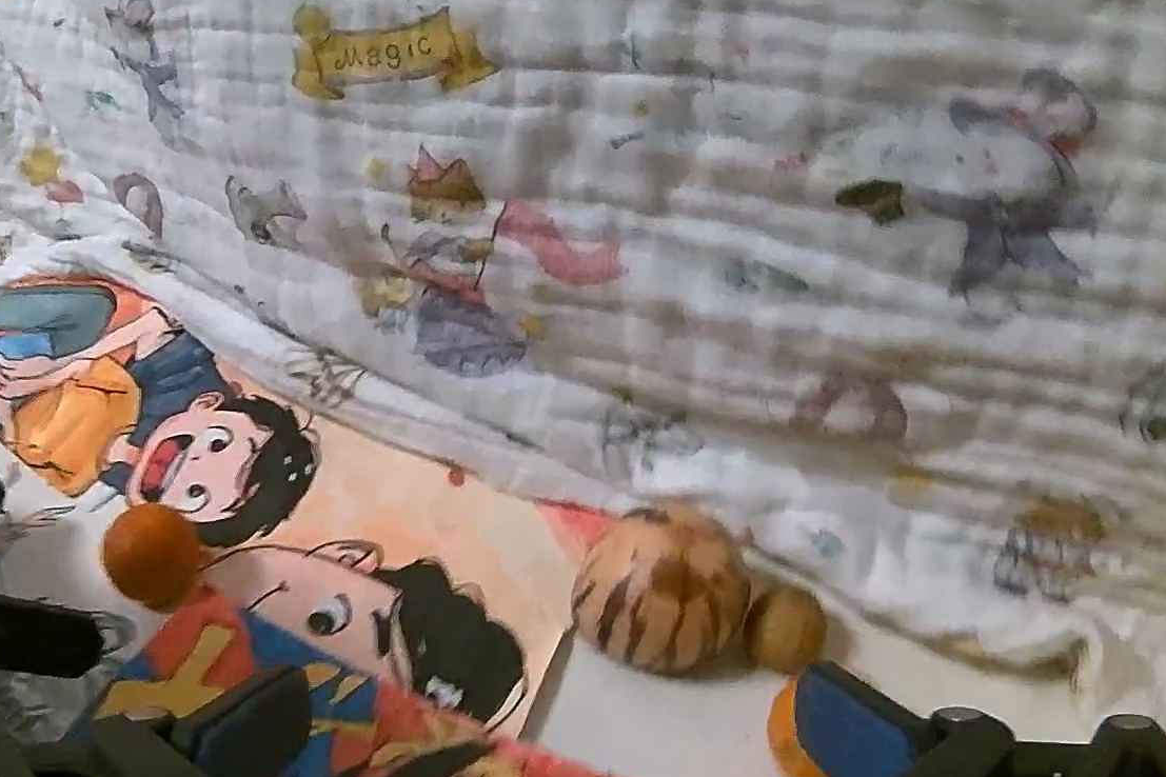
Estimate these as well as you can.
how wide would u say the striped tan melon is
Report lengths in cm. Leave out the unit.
4.9
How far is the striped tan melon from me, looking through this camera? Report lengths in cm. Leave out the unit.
21.7
